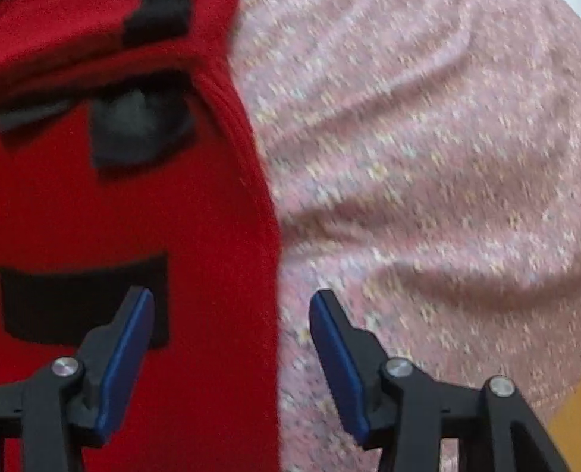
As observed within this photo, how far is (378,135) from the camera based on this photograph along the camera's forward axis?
192 millimetres

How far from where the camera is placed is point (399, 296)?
6.36 inches

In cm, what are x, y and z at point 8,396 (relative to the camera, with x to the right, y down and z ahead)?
(-6.4, 4.1, 6.1)

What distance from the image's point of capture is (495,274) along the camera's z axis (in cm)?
17.1

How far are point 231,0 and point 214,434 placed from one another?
0.847 ft

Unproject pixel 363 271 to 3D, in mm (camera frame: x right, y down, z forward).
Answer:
(32, 16, 159)

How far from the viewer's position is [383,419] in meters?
0.073

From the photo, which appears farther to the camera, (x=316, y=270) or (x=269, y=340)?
(x=316, y=270)

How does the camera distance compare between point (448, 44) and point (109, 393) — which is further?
point (448, 44)

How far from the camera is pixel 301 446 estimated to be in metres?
0.125

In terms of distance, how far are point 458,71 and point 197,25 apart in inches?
7.19

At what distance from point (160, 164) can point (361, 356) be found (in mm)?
140

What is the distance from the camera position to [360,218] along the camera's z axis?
0.184m

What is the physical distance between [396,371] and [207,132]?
0.148 metres

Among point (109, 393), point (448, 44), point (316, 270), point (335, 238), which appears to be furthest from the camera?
point (448, 44)

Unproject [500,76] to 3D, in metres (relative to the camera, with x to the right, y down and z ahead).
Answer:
(0.168, -0.116, 0.229)

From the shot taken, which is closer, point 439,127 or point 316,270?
point 316,270

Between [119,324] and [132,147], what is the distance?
0.118 meters

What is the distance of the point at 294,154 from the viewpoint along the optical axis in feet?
0.621

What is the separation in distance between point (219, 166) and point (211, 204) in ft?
0.066

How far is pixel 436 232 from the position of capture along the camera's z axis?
19.2 centimetres

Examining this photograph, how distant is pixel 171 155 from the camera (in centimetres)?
17.8

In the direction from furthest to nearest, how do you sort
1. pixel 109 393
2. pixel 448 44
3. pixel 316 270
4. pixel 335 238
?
pixel 448 44 → pixel 335 238 → pixel 316 270 → pixel 109 393
